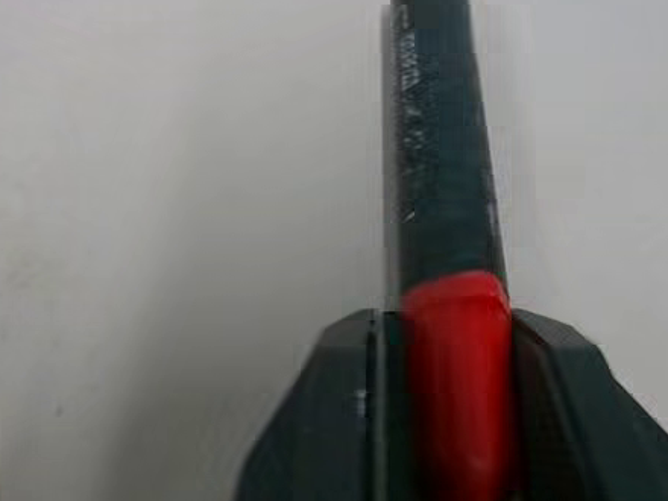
[INFO] the red marker at <444, 198> distance from point <337, 295> (centimetres): 2.6
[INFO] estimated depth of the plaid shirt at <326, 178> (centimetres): Plaid shirt not found.
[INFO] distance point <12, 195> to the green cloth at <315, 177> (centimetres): Green cloth not found.
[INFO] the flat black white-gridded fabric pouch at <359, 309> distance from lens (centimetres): Not in view.
